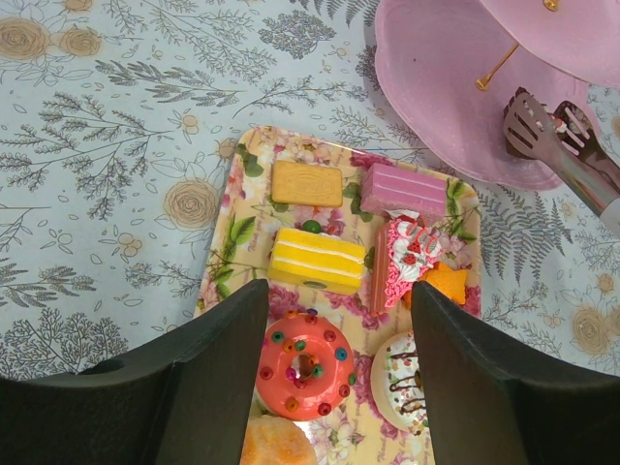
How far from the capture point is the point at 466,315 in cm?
10.5

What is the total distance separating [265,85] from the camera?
369 millimetres

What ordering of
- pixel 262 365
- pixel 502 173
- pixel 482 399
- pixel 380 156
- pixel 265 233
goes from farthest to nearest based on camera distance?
pixel 502 173 > pixel 380 156 > pixel 265 233 > pixel 262 365 > pixel 482 399

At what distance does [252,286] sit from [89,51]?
0.988 feet

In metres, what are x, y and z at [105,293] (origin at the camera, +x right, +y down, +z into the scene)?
(-0.134, 0.040, 0.285)

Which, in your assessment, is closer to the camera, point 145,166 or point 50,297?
point 50,297

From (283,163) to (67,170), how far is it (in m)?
0.152

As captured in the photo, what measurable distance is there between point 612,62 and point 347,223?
256 mm

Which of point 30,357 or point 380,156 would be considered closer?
point 30,357

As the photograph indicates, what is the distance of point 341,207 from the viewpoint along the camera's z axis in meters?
0.339

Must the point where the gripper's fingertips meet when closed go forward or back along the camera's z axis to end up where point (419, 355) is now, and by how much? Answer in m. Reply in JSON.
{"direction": "back", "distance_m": 0.023}

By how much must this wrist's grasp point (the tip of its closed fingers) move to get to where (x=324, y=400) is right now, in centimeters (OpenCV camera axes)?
(-0.2, 8.4, 10.8)

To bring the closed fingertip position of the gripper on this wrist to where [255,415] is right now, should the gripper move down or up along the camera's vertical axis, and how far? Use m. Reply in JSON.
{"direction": "down", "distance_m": 0.099}

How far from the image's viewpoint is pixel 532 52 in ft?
0.920

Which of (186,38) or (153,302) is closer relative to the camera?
(153,302)

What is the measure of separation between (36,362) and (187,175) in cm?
15.4

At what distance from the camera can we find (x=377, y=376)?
27.9 cm

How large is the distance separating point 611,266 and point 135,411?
46.5cm

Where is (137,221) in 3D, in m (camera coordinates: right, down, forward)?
(-0.121, -0.008, 0.305)

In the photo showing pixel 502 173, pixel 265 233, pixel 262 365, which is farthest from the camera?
pixel 502 173

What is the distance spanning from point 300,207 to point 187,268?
0.096 metres

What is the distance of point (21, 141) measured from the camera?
1.006 ft

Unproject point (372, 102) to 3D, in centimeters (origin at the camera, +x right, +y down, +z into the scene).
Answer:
(6.0, -12.3, 38.9)

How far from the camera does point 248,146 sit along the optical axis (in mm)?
334

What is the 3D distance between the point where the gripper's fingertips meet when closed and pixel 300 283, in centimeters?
15.4

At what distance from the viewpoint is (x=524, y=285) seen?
359 millimetres

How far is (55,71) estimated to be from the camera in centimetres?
33.0
